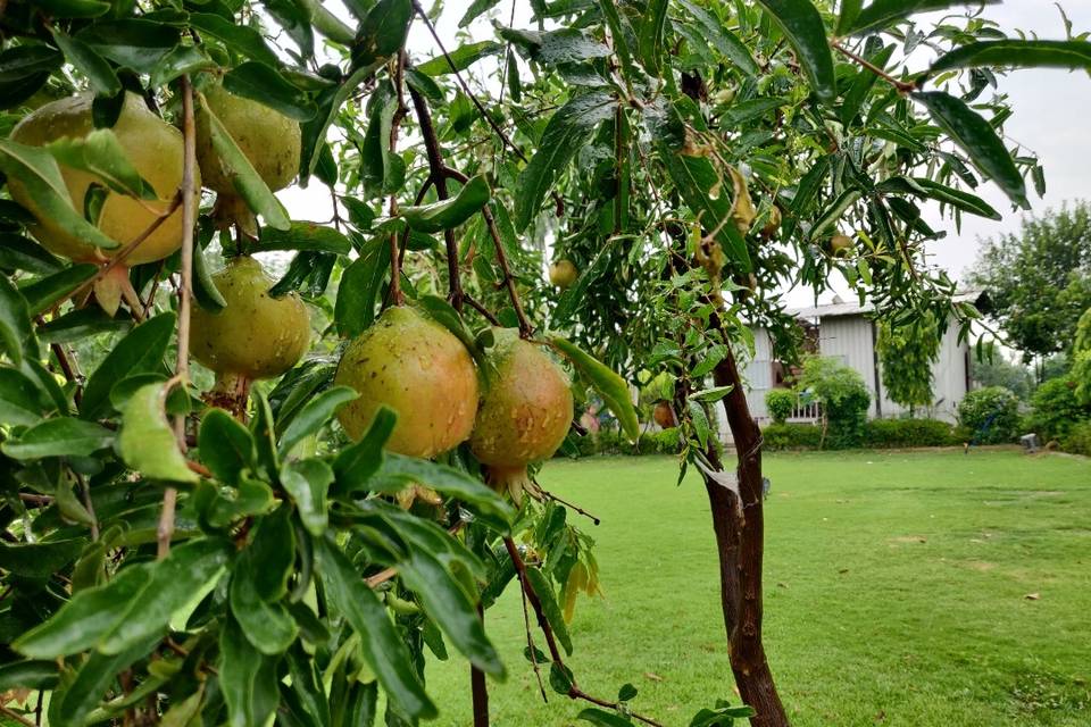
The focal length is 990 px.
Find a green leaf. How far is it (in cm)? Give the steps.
Location: (374, 632)
Opposite edges: (319, 539), (424, 718)
Size in pixels = √((424 − 319)² + (718 − 539)²) = 208 px
Actual size ≈ 8.3 cm
Depth = focal length × actual size / size in pixels = 990 × 8.3 / 208 = 39.5 cm
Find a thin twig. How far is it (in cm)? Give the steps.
Location: (183, 303)
Opposite edges: (166, 556), (186, 75)
Size in pixels = √((186 − 166)² + (556 − 75)²) = 481 px
Actual size ≈ 19.6 cm
Depth = focal length × actual size / size in pixels = 990 × 19.6 / 481 = 40.3 cm
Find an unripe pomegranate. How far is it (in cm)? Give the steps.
Location: (117, 208)
Opposite edges: (42, 106), (174, 249)
Size in pixels = √((174 − 42)² + (249 − 106)²) = 195 px
Actual size ≈ 8.3 cm
Depth = focal length × actual size / size in pixels = 990 × 8.3 / 195 = 42.1 cm
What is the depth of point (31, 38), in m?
0.421
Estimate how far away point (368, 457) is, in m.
0.399
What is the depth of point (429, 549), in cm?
40.1
